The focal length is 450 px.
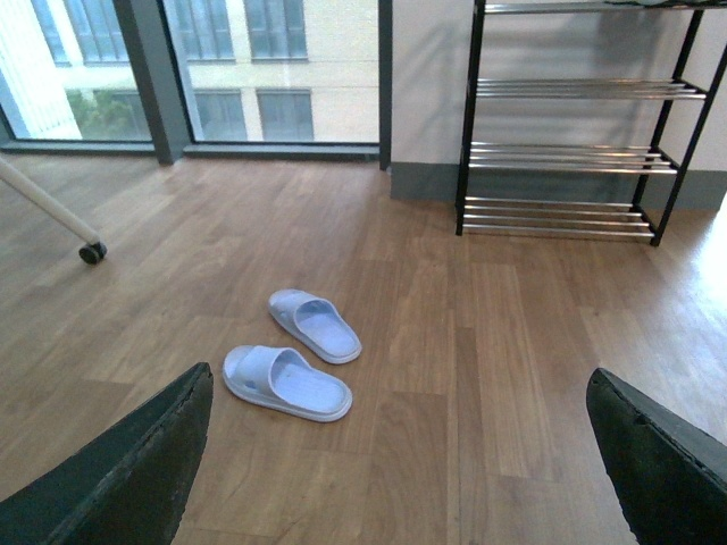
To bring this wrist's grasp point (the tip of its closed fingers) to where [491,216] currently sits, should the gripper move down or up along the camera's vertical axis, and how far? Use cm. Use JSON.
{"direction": "up", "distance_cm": 20.2}

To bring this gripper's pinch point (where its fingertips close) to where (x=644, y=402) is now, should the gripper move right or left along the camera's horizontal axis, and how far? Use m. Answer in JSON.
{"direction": "right", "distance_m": 0.044}

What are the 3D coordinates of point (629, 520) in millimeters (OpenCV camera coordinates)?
(51, 47, 86)

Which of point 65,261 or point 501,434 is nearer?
point 501,434

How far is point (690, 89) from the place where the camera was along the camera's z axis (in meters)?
1.112

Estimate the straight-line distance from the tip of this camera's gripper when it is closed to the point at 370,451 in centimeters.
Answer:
61.2

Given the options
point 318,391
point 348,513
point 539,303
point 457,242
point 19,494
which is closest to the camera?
point 19,494

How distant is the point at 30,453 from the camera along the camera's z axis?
2.202 feet

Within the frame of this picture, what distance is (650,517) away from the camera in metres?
0.078

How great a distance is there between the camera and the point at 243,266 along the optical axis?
111.5 centimetres

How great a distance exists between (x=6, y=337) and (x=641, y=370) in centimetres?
120.3

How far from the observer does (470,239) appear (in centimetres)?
120.9

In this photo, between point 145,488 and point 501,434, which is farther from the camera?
point 501,434

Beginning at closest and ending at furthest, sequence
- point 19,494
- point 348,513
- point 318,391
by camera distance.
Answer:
point 19,494 < point 348,513 < point 318,391

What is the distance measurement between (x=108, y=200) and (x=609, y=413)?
5.637ft

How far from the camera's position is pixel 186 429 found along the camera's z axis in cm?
8.5

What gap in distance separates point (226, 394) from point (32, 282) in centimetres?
67.4

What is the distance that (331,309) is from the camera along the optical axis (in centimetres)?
90.6

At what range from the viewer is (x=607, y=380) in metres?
0.093

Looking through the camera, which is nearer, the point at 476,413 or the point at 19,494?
the point at 19,494

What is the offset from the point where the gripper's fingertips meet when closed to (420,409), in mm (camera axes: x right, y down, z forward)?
(83, 188, 624)

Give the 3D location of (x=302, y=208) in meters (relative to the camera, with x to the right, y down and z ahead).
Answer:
(-0.192, -0.219, 1.425)

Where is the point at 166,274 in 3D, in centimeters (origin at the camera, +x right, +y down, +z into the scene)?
(-47.7, -0.9, 109.0)

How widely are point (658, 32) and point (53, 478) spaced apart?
144.9 cm

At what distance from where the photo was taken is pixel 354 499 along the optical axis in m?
0.604

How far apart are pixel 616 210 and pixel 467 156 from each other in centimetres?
50.9

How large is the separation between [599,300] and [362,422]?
0.584m
